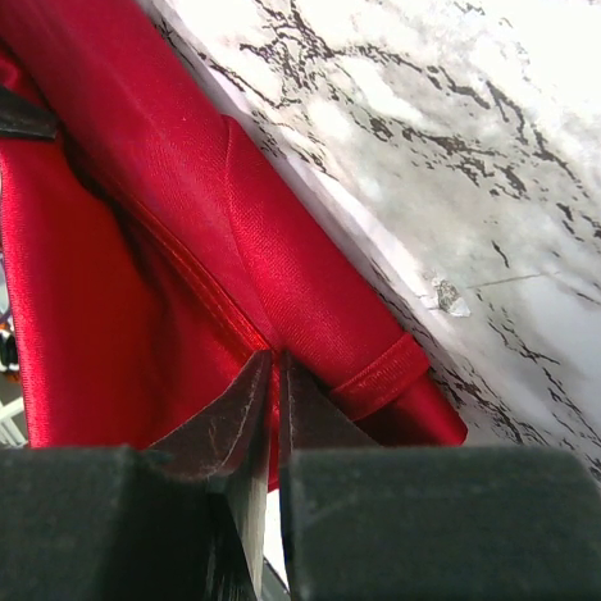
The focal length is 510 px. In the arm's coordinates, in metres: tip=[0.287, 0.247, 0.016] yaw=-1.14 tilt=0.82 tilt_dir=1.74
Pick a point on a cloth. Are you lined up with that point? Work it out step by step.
Cloth: pixel (164, 258)
Going straight down, the gripper lands at: (293, 351)
Error right in the picture ≈ -0.048 m
Error up in the picture ≈ 0.017 m
Picture right, in the arm's axes = (cos(yaw), sin(yaw)) = (cos(-1.14), sin(-1.14)) = (0.418, -0.909)
Picture up, in the arm's axes = (-sin(yaw), cos(yaw)) = (0.909, 0.418)
Move = error right × picture right + error up × picture up = -0.048 × (0.418, -0.909) + 0.017 × (0.909, 0.418) = (-0.005, 0.051) m
New position = tip + move = (0.287, 0.247) + (-0.005, 0.051) = (0.282, 0.298) m
Distance to move = √((-0.005)² + 0.051²) = 0.051 m
Lined up (within 0.02 m)? 0.051 ≥ 0.02, so no
